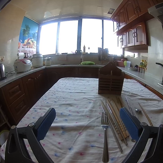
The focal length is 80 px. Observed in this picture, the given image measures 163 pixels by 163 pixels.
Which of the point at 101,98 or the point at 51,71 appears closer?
the point at 101,98

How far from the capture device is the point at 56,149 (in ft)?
0.467

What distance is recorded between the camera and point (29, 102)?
966 millimetres

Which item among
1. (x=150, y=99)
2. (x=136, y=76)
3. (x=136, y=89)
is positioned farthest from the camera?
(x=136, y=76)

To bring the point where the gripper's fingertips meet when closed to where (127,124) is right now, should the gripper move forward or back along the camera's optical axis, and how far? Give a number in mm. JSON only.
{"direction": "back", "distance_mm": 55}

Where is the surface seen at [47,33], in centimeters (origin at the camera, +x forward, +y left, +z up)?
(201.8, 114.4, 160.2)

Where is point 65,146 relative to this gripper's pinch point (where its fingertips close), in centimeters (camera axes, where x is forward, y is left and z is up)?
(2.6, 5.9, -13.4)

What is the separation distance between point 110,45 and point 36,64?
6.599 ft

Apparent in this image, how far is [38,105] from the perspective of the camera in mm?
340

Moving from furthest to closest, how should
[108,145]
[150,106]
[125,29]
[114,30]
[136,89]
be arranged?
[114,30], [125,29], [136,89], [150,106], [108,145]

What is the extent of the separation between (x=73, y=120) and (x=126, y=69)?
143.8cm

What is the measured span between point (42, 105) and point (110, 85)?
39.9 centimetres

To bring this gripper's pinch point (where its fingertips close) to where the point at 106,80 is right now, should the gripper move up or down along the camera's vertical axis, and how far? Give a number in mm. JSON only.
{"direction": "up", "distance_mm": 52}

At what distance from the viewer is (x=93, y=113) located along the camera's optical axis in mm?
292

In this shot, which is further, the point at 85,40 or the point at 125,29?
the point at 85,40

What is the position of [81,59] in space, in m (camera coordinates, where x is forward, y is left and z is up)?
(2.016, 0.020, 0.582)

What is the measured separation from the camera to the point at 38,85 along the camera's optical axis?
1276 millimetres

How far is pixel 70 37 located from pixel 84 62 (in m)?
1.009

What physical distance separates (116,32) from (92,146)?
2.302m

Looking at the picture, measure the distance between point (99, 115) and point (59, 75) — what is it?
4.923 feet

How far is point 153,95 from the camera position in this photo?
38.4 centimetres

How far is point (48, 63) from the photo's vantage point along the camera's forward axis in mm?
1823

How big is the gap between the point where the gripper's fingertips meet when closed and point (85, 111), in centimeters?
20.2

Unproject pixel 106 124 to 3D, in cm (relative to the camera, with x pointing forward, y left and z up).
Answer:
(22.3, -8.1, -14.4)

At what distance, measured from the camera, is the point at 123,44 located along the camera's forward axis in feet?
5.165

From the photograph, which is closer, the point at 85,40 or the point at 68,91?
the point at 68,91

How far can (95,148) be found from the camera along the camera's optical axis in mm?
144
